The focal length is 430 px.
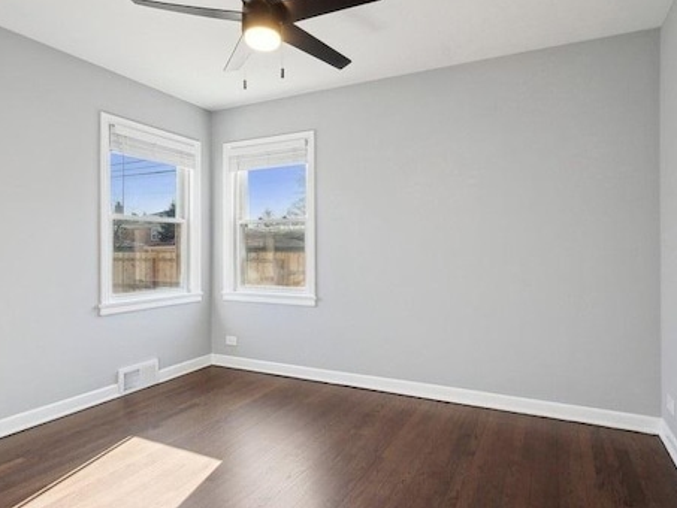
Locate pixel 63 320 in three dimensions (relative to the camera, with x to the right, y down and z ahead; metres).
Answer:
(-2.09, 0.50, 3.23)

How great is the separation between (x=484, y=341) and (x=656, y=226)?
4.60 ft

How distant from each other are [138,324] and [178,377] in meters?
0.71

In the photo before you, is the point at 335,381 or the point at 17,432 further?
the point at 335,381

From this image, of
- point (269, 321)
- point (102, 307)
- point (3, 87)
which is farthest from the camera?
point (269, 321)

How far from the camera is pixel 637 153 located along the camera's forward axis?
2.98m

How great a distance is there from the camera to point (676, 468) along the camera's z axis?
248 cm

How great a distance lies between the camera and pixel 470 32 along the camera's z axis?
2.98 meters

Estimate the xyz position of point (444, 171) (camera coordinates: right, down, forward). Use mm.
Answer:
(872, -684, 3567)

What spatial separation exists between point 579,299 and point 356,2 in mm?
2506

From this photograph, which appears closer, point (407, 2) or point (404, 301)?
point (407, 2)

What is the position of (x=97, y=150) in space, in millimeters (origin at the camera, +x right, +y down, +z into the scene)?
(-1961, -846, 3468)

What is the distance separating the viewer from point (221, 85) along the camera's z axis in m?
3.91

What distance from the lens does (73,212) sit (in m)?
3.31

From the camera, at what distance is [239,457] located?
2.59 meters

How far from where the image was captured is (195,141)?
4423 mm

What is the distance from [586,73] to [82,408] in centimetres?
453

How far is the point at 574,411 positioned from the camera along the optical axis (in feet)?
10.4

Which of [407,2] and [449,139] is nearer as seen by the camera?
[407,2]

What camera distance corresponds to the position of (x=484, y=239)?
3.43m

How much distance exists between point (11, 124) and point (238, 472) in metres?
2.73

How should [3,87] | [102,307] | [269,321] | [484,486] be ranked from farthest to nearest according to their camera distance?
[269,321], [102,307], [3,87], [484,486]

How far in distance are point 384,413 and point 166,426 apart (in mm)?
1600
